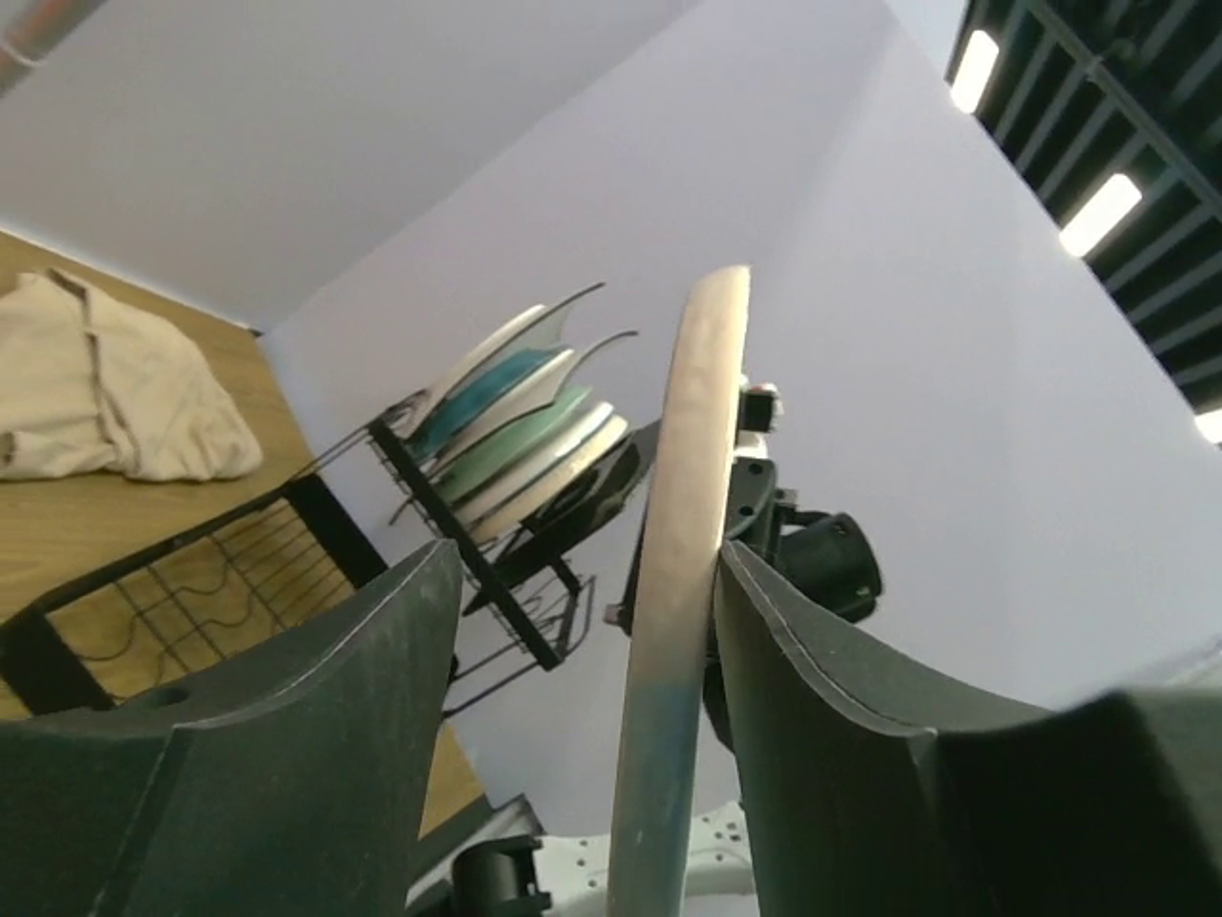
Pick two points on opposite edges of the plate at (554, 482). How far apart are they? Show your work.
Physical size ~ 17.2 cm
Edges: (475, 541), (625, 423)
Size in the image = sqrt((625 - 475)**2 + (541 - 423)**2) = 191 px
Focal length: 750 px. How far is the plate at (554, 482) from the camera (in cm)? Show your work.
Distance from the camera = focal length * physical size / size in the image = 750 * 17.2 / 191 = 67.5 cm
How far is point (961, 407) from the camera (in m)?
0.884
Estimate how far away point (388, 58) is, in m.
0.808
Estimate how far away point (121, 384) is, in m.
0.690
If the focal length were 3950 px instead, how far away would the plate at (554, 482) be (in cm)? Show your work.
Distance from the camera = focal length * physical size / size in the image = 3950 * 17.2 / 191 = 355.7 cm
